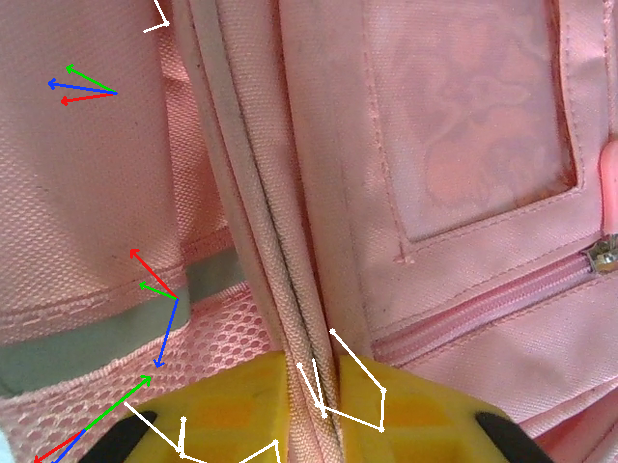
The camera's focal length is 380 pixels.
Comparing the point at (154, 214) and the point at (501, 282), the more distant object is the point at (501, 282).
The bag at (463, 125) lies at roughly 12.1 centimeters from the camera.
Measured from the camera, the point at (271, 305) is 8.9 centimeters away.
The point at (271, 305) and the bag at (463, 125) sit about 8.4 centimeters from each other.
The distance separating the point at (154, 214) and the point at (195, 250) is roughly 1.8 centimeters.
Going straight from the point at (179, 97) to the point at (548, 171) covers 12.1 centimeters.
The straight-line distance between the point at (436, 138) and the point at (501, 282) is 5.0 centimeters.
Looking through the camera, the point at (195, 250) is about 10.3 centimeters away.
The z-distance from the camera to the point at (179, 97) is 9.6 centimeters.
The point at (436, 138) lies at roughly 11.7 centimeters from the camera.
